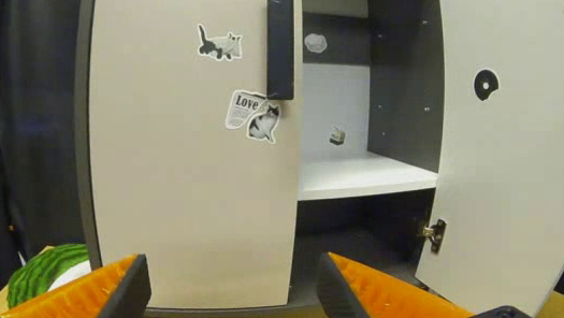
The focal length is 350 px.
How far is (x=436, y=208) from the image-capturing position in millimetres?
514

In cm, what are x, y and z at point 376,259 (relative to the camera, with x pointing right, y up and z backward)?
(18.4, -22.2, -62.1)

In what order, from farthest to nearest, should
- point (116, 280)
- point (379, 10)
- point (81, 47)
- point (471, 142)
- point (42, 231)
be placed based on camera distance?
1. point (42, 231)
2. point (379, 10)
3. point (471, 142)
4. point (81, 47)
5. point (116, 280)

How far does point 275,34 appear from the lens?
33.5cm

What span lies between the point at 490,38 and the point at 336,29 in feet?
1.183

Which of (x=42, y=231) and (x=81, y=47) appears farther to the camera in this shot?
(x=42, y=231)

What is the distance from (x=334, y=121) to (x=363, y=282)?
612mm

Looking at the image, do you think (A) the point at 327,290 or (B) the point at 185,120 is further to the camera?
(B) the point at 185,120

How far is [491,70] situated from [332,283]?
0.389 meters

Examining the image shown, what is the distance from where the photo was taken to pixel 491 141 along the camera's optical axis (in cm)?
39.5

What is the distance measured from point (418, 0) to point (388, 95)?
0.711 ft

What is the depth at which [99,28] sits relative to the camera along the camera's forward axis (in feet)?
1.036

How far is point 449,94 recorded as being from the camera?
46.3 cm

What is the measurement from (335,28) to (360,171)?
1.114ft

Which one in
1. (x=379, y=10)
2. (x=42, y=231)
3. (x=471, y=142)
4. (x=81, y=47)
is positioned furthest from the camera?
(x=42, y=231)

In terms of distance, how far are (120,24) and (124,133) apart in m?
0.141

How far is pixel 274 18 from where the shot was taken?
0.330m

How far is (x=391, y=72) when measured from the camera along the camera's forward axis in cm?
62.0

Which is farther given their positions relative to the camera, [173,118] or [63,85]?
[63,85]

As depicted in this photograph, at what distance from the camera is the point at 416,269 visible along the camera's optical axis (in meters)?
0.573

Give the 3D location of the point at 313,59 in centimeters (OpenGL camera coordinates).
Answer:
(6.7, 22.6, -66.9)

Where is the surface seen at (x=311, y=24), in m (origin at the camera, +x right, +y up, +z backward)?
(0.065, 0.306, -0.645)

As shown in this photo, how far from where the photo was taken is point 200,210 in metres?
0.393
